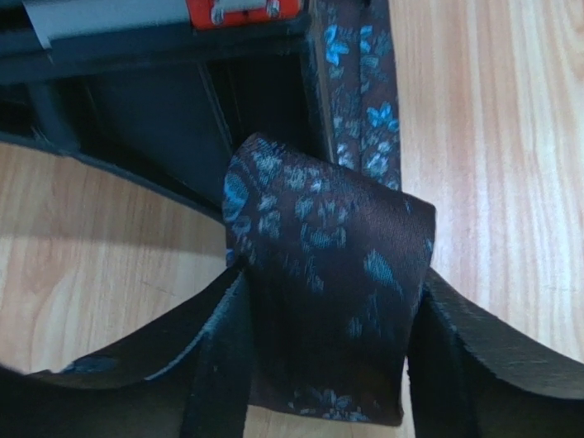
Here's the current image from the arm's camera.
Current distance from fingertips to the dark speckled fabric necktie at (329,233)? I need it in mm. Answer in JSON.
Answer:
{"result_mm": 33}
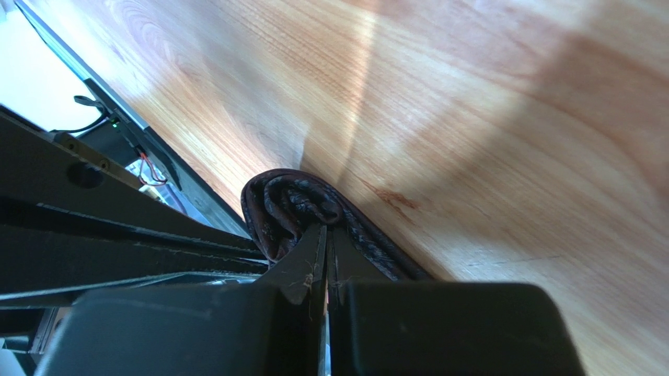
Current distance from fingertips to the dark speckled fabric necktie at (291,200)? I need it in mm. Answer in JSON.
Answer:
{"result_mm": 21}
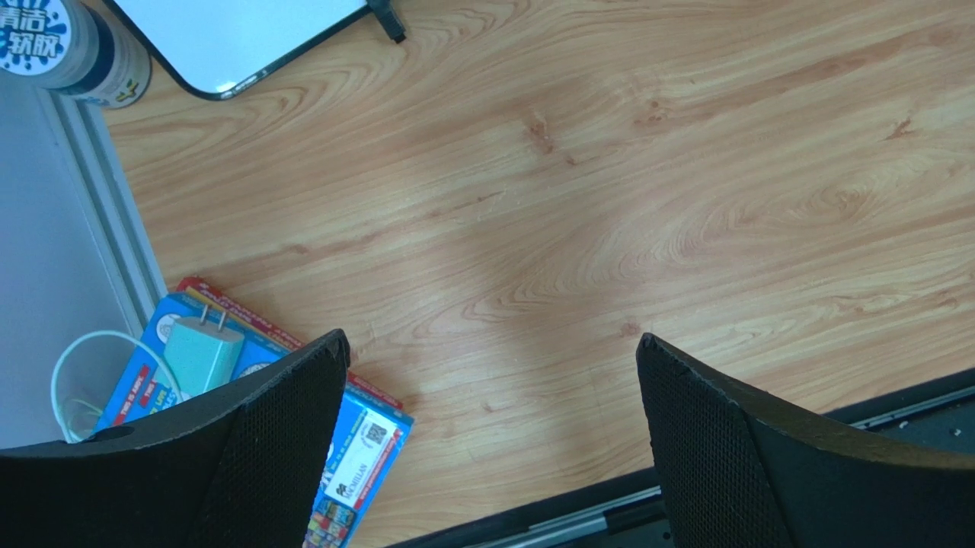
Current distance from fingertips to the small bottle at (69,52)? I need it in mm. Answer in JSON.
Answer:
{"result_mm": 359}
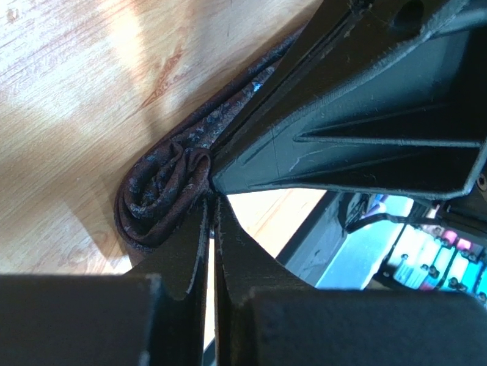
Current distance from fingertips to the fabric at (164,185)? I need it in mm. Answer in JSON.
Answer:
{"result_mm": 22}
